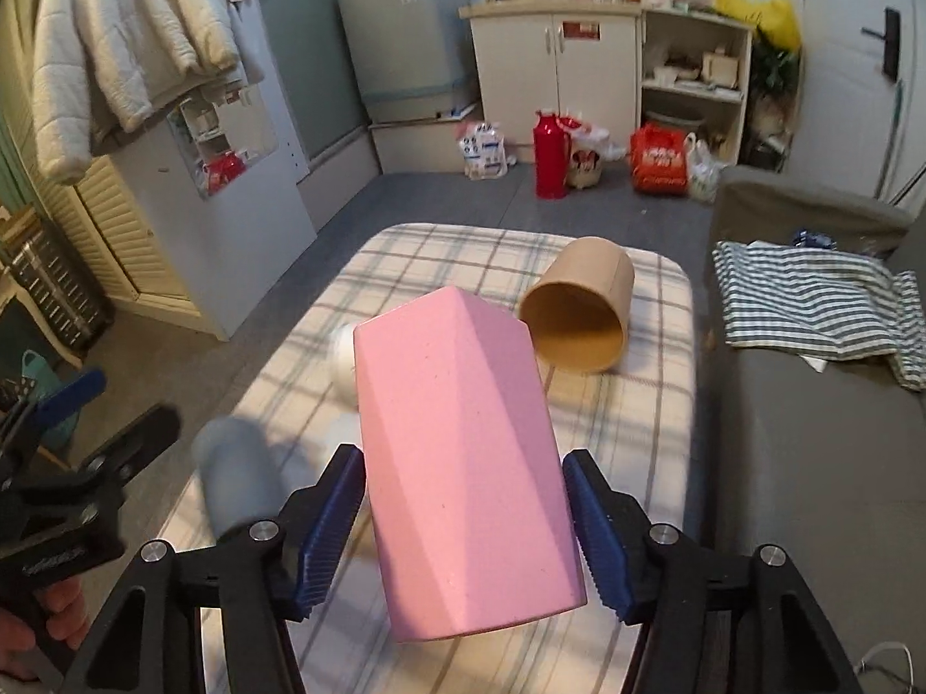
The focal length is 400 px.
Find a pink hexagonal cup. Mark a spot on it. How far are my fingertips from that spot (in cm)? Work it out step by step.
Where the fingertips would meet: pixel (468, 461), depth: about 12.9 cm
Pink hexagonal cup: pixel (466, 489), depth: about 9.0 cm
Forward = object depth - fingertip depth = 9.0 - 12.9 = -3.9 cm
Right of the fingertips: about -0.1 cm
Down from the fingertips: about -0.4 cm
Straight-line distance = sqrt(forward^2 + right^2 + down^2) = sqrt((-3.9)^2 + (-0.1)^2 + (-0.4)^2) = 3.9 cm
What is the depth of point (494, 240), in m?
0.464
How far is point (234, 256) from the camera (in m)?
1.182
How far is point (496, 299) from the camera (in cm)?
39.5
